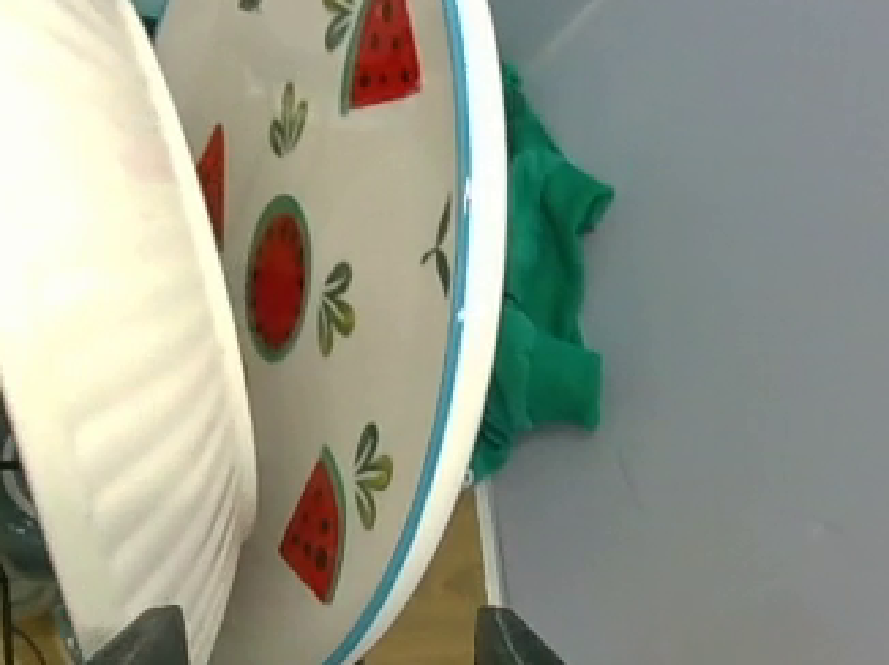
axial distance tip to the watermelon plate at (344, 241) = 115 millimetres
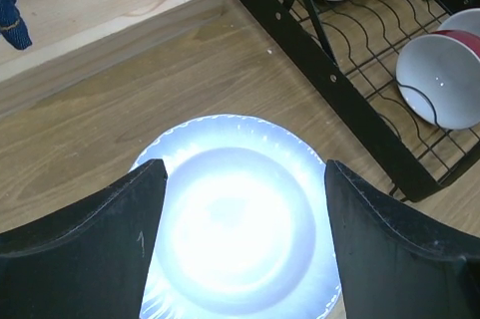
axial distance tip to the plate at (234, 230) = 66 millimetres
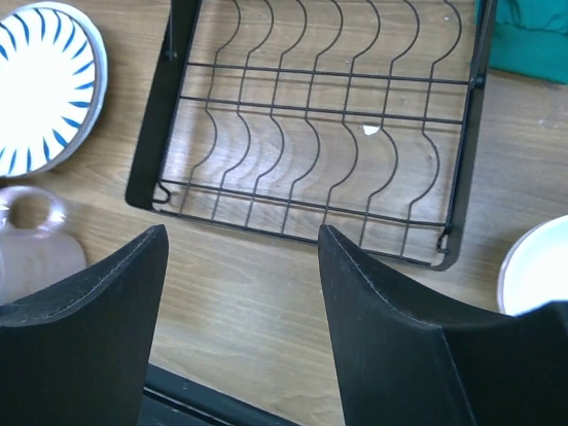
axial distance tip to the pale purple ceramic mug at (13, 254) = 108 millimetres
